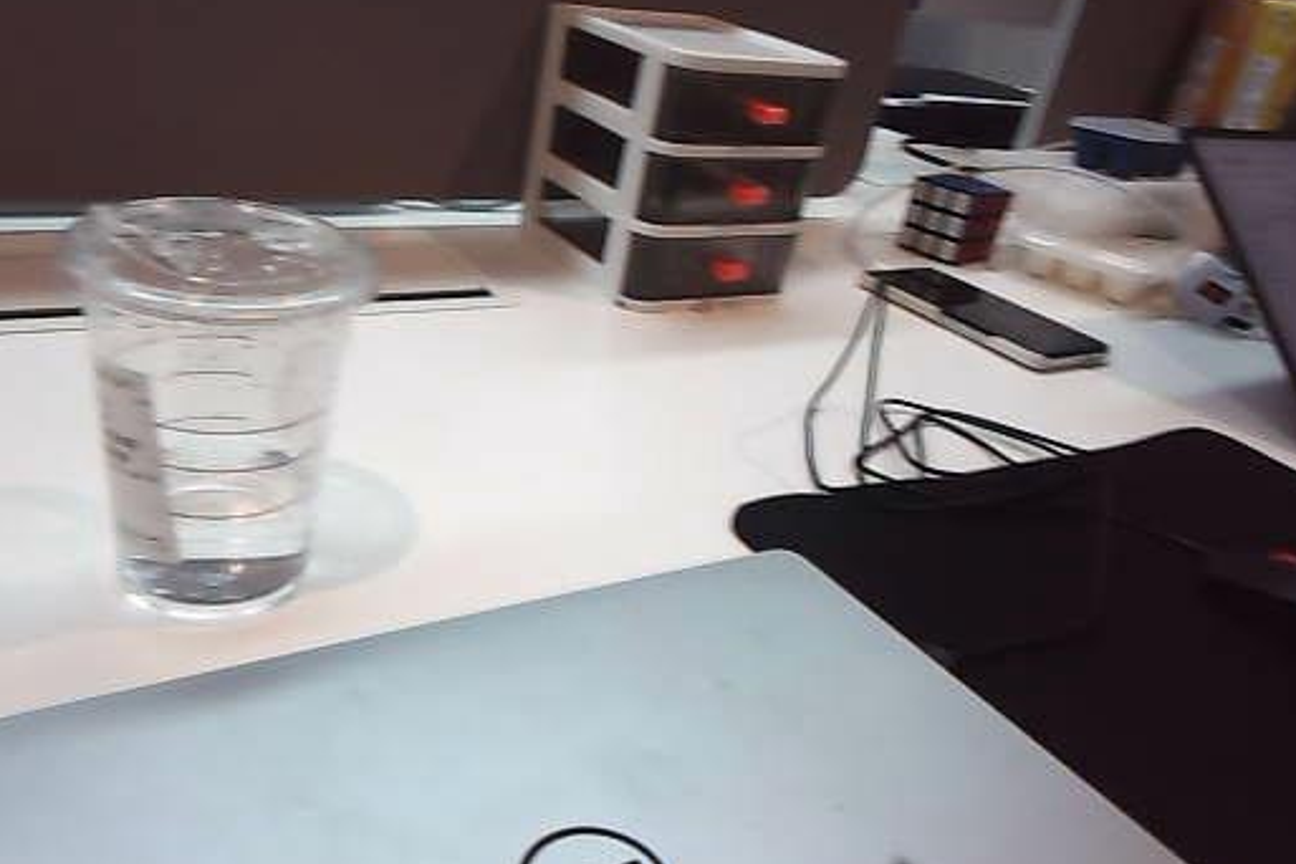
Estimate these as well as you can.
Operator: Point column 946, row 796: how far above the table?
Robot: Point column 946, row 796 is 0.022m above the table.
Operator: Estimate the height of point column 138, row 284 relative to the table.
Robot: Point column 138, row 284 is 0.121m above the table.
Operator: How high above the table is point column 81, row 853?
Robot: Point column 81, row 853 is 0.022m above the table.
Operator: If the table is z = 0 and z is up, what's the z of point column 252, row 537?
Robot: Relative to the table, the height of point column 252, row 537 is 0.034m.
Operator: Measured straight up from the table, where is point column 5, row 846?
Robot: Point column 5, row 846 is 0.022m above the table.
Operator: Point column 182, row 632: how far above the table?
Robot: Point column 182, row 632 is 0.000m above the table.
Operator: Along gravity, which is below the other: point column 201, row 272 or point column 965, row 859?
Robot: The one that's lower is point column 965, row 859.
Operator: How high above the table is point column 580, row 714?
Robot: Point column 580, row 714 is 0.021m above the table.
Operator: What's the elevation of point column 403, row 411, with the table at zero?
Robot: Point column 403, row 411 is 0.000m above the table.
